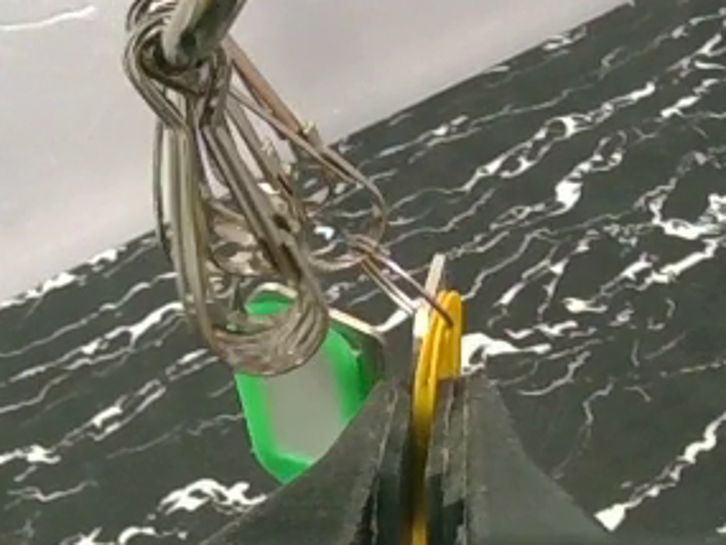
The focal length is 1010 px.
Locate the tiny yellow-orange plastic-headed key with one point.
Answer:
(436, 357)

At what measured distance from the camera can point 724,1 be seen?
0.719 m

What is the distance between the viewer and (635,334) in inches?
18.86

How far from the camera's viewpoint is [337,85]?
2.388 feet

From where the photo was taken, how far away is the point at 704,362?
1.479 ft

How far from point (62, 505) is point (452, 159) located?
0.313 m

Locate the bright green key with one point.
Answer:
[284, 406]

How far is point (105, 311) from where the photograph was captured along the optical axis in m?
0.629

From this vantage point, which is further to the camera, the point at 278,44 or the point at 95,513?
the point at 278,44

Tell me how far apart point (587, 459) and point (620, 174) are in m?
0.219

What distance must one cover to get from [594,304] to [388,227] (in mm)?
155

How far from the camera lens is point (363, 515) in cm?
9.6

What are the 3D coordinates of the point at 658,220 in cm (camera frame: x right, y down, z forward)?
(16.4, -2.9, 54.1)

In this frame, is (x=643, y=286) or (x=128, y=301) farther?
(x=128, y=301)

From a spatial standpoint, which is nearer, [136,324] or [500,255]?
[500,255]

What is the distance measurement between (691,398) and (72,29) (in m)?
0.437

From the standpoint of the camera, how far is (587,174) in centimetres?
59.6

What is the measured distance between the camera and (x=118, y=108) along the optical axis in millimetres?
676

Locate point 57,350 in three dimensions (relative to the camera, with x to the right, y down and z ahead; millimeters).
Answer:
(-178, 46, 612)
